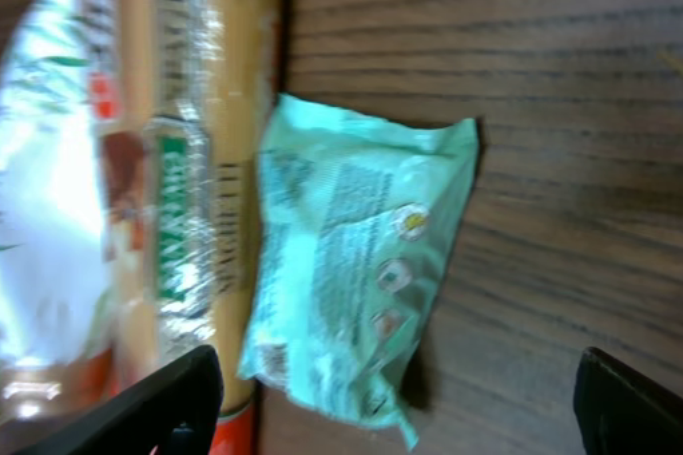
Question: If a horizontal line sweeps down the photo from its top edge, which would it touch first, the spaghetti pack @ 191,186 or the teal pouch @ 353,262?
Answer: the spaghetti pack

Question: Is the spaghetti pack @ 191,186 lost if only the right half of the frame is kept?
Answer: yes

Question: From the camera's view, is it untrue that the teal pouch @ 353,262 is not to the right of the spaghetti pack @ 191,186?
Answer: yes

